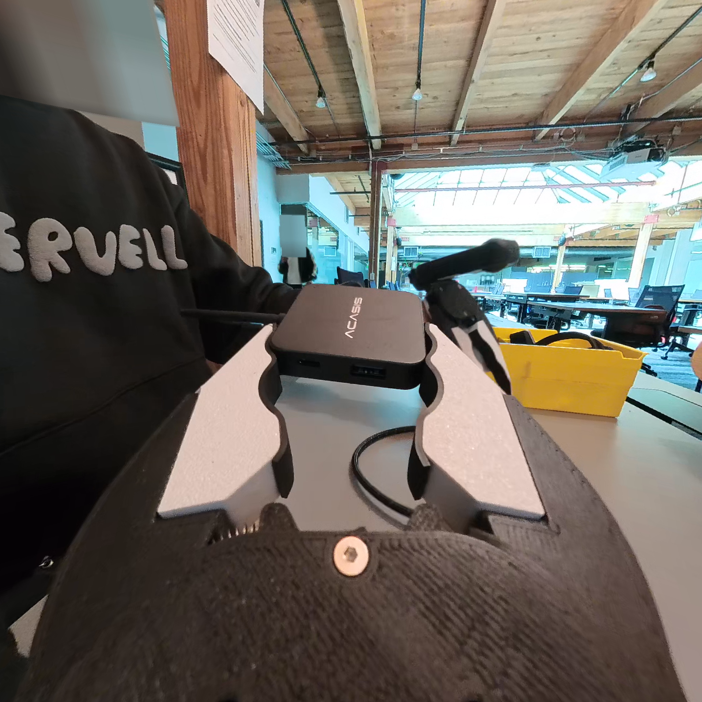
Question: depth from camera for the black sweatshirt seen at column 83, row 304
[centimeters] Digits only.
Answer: 28.2

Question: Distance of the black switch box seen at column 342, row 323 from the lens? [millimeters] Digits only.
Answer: 125

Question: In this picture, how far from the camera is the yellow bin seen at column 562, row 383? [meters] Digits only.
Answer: 0.441

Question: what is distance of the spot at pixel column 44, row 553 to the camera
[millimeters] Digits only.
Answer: 246

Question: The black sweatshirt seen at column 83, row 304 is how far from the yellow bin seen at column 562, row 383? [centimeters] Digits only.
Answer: 60.1

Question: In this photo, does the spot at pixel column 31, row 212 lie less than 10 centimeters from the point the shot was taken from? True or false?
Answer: False.

